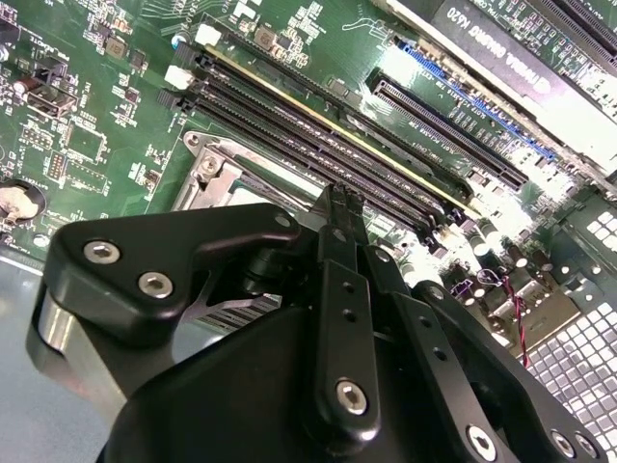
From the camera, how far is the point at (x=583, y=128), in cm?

10.8 centimetres

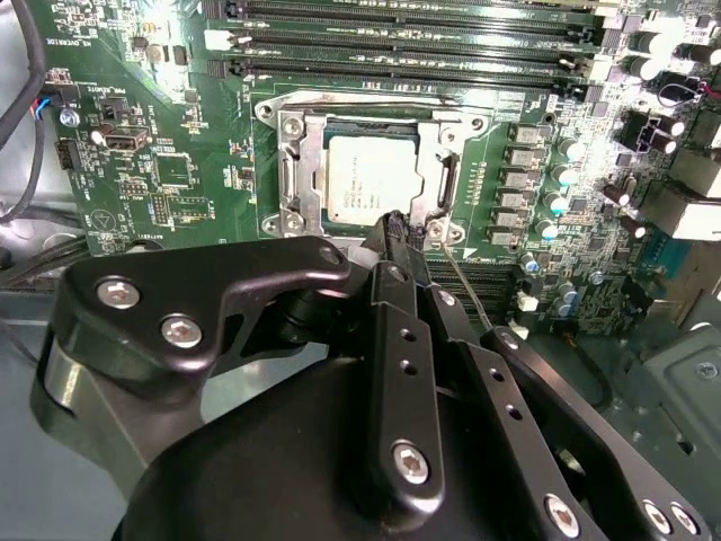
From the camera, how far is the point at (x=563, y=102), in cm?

19.5 centimetres

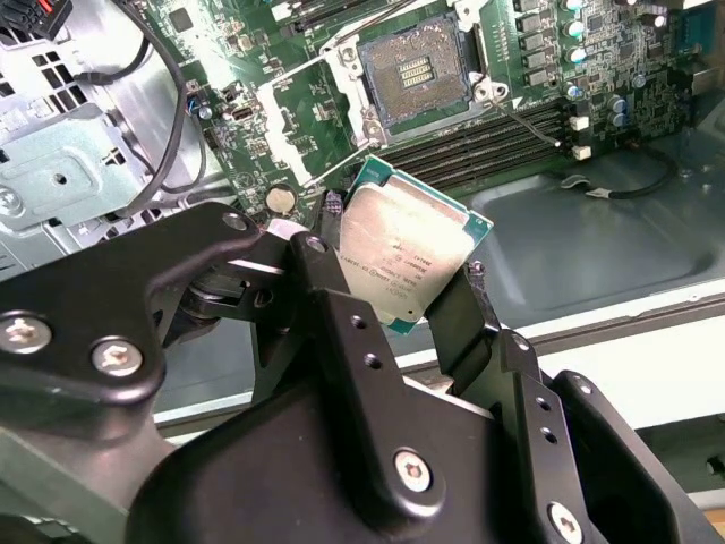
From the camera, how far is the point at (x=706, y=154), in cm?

23.9 centimetres

